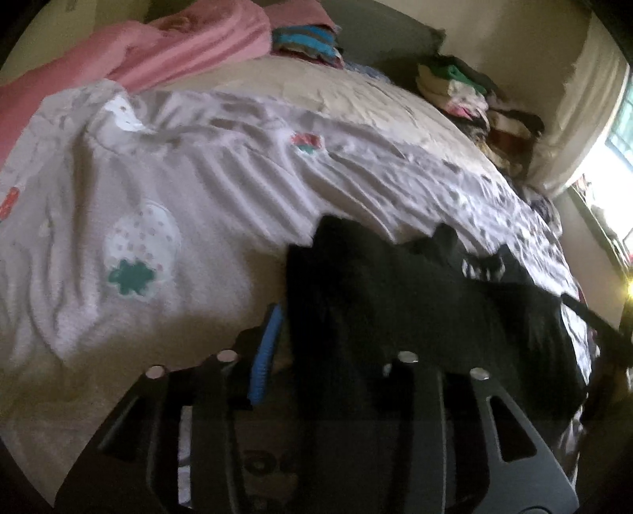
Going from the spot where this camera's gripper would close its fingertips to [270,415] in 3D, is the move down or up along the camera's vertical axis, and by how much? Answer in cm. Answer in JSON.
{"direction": "down", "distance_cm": 4.7}

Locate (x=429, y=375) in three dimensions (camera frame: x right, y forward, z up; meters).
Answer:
(0.036, 0.064, -0.039)

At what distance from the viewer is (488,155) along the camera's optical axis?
1.195m

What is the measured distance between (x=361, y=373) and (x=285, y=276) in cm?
8.3

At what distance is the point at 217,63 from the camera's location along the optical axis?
54.9 centimetres

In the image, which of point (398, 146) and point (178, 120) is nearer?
point (178, 120)

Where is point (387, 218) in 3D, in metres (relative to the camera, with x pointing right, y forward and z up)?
(0.073, 0.240, 0.034)

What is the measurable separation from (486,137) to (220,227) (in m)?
1.684

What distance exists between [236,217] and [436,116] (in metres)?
1.175

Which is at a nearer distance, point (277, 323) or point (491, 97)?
point (277, 323)

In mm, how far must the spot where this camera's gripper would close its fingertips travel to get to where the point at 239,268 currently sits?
62

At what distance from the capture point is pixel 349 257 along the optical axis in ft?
0.486

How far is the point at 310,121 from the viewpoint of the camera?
1.149 ft

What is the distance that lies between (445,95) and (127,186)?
158.0 cm

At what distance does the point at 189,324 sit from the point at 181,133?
21.0 centimetres

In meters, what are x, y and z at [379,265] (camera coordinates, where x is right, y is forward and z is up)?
(0.043, 0.160, -0.009)

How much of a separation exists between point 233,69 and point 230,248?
73.4 cm

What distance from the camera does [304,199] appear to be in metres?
0.224

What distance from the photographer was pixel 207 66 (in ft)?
1.705

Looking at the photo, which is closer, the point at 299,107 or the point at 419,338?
the point at 419,338

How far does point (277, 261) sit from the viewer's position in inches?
6.73

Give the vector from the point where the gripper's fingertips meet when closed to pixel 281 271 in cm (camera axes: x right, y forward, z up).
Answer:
(-2.3, 3.6, 2.1)

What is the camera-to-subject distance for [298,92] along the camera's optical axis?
1.739 ft

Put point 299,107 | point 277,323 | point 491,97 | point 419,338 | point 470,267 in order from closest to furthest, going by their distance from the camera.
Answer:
point 277,323, point 419,338, point 470,267, point 299,107, point 491,97

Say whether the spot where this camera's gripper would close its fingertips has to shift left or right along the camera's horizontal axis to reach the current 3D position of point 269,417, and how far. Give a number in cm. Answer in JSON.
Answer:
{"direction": "left", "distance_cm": 2.3}

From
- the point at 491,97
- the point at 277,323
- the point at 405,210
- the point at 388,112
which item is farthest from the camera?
the point at 491,97

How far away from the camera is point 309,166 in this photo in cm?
26.8
